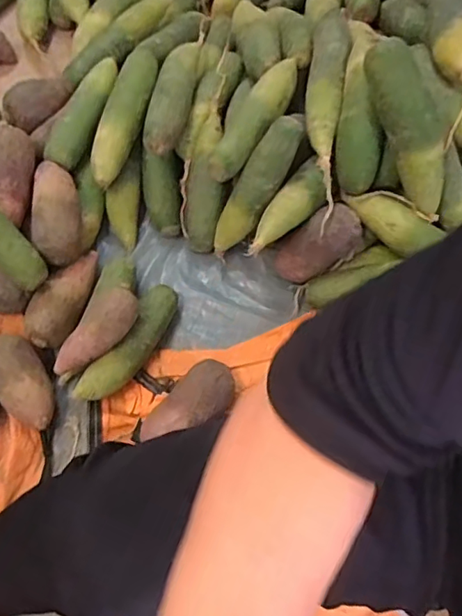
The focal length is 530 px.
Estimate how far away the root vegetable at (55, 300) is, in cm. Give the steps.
Endpoints: (91, 251), (42, 348)
Actual size ~ 15.5 cm
Size in pixels = sqrt((91 - 42)**2 + (348 - 251)**2) = 109 px
Distance = focal length * actual size / size in pixels = 530 * 15.5 / 109 = 75.4 cm
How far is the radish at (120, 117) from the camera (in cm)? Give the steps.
Endpoints: (147, 47), (98, 185)
Actual size ~ 21.1 cm
Size in pixels = sqrt((147 - 98)**2 + (185 - 47)**2) = 146 px
Distance = focal length * actual size / size in pixels = 530 * 21.1 / 146 = 76.6 cm
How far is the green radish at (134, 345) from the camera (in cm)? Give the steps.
Endpoints: (173, 289), (85, 401)
Actual size ~ 19.7 cm
Size in pixels = sqrt((173 - 85)**2 + (401 - 289)**2) = 142 px
Distance = focal length * actual size / size in pixels = 530 * 19.7 / 142 = 73.5 cm
